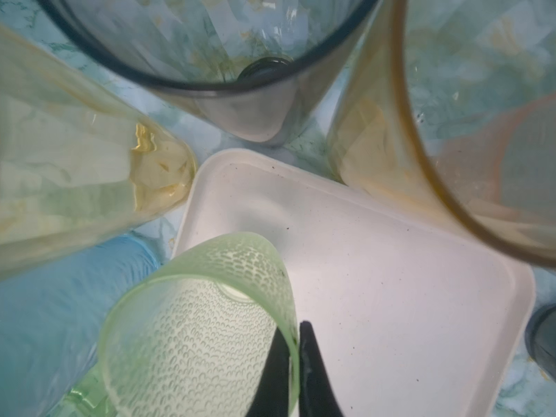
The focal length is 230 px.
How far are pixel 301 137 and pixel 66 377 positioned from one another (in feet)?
0.598

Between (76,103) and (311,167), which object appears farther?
(311,167)

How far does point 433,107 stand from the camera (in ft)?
0.565

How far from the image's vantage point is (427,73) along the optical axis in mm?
171

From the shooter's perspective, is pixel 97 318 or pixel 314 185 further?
pixel 314 185

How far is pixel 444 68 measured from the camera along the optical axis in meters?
0.169

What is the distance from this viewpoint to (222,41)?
18.0 cm

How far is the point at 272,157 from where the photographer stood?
183mm

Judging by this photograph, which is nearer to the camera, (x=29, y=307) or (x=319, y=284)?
(x=29, y=307)

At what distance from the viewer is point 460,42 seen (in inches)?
6.57

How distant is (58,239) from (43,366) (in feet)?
0.188

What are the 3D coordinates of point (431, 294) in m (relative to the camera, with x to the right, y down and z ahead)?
(0.122, 0.064, 0.181)

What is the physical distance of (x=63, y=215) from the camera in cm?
7.8

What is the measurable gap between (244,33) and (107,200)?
0.154 meters

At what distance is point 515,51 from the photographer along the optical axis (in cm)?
16.4

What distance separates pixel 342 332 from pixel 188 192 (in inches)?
6.33

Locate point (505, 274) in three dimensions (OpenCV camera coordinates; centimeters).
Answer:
(17.9, 4.8, 17.5)
